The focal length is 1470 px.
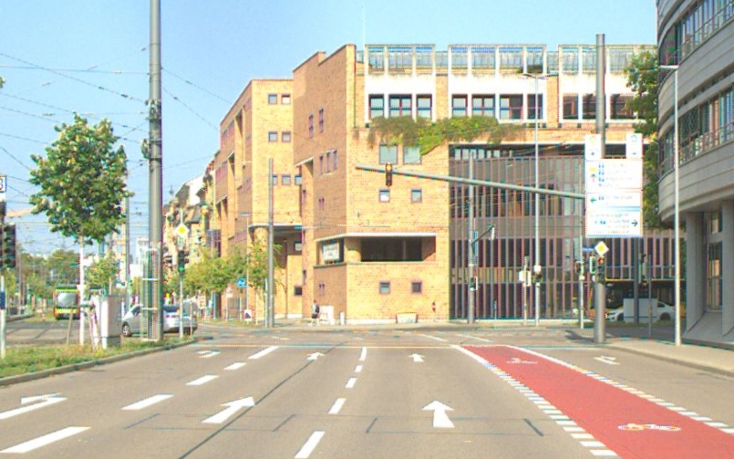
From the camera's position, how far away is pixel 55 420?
18521 millimetres

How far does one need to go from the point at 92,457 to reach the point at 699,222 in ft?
126

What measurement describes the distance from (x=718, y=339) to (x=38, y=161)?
67.8 ft

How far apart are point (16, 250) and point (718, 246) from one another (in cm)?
2298

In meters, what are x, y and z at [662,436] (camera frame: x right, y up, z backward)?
(3.50, -2.34, -17.18)

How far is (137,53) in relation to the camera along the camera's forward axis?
48.5m

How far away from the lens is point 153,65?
48376mm

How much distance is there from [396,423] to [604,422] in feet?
9.29

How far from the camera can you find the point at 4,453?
1467 cm

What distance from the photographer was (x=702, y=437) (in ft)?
56.2

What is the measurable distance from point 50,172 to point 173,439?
73.5 feet

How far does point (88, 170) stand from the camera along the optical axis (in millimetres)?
37827

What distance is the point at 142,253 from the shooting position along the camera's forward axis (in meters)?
47.7

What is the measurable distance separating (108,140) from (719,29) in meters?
17.7

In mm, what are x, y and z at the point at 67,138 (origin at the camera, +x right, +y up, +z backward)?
(-7400, 2139, -37475)

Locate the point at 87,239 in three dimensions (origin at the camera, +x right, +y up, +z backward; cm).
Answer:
(-704, -27, -3802)

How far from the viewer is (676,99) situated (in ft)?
156

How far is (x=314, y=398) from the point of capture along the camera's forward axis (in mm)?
23270
